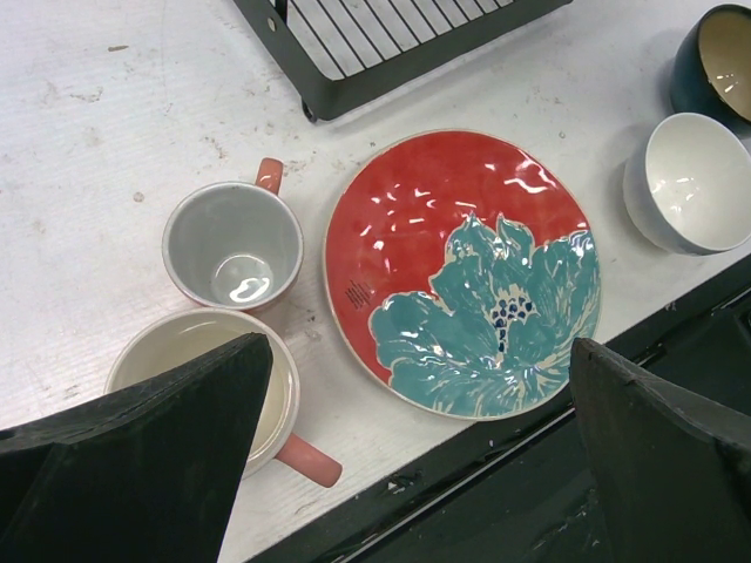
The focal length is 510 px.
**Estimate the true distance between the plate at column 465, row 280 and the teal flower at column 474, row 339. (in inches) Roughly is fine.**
Looks like 2in.

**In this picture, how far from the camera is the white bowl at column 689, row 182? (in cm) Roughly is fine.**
45cm from the camera.

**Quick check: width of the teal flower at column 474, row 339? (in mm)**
Just about 161mm.

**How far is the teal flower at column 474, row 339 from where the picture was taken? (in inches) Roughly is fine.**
Maybe 15in.

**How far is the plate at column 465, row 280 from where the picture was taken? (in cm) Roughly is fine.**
The camera is 38cm from the plate at column 465, row 280.

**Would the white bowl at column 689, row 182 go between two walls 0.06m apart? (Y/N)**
N.

